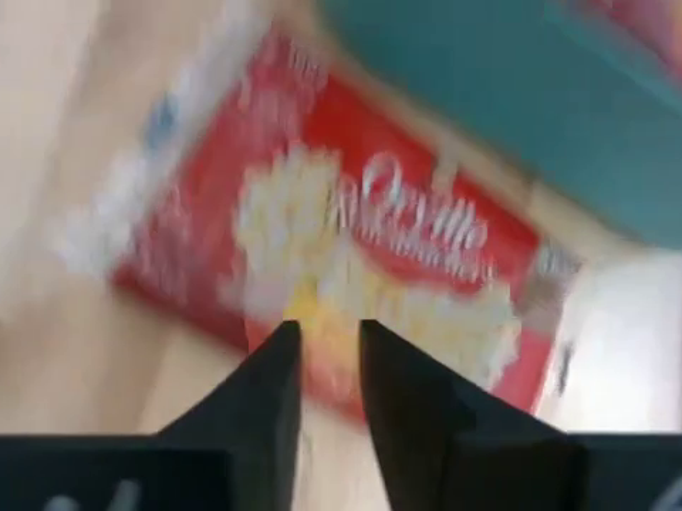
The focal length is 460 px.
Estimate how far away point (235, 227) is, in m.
0.145
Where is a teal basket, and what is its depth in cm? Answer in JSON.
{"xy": [529, 70], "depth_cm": 14.6}
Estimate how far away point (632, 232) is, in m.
0.217
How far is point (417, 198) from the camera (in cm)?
17.1
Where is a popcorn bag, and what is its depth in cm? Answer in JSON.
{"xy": [291, 217], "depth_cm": 15.3}
